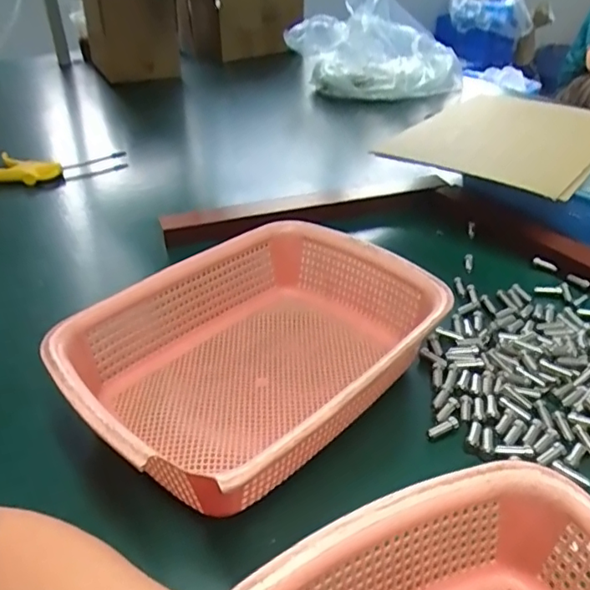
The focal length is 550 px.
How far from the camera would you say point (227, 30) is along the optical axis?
3.433ft

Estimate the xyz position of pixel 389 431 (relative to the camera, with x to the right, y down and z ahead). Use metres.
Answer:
(0.074, 0.107, 0.432)

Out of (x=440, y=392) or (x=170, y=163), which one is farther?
(x=170, y=163)

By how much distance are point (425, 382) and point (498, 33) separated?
2217mm

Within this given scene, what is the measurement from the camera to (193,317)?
0.523 metres

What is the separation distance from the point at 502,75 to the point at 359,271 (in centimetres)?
176.1

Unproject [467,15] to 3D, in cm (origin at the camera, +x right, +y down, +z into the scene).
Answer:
(65.1, -105.5, 208.1)

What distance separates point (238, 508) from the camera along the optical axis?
365 mm

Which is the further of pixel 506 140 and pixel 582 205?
pixel 506 140

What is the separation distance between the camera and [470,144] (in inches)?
27.42

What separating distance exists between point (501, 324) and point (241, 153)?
0.832 m

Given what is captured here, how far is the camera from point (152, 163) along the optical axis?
116.8 cm

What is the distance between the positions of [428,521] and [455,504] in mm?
17

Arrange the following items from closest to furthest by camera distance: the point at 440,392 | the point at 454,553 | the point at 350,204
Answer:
1. the point at 454,553
2. the point at 440,392
3. the point at 350,204

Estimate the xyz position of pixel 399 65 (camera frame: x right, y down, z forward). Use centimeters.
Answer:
(19.4, -42.5, 102.1)

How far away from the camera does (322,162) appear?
1.297m

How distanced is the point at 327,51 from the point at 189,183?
0.418 metres

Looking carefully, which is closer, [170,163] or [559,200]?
[559,200]

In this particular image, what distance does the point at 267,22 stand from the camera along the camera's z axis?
1089 millimetres

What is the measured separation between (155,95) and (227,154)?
219 mm

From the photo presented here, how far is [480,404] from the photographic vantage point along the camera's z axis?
445 millimetres

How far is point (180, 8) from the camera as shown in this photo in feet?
3.061

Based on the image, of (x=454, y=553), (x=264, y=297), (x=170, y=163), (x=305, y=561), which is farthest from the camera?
(x=170, y=163)
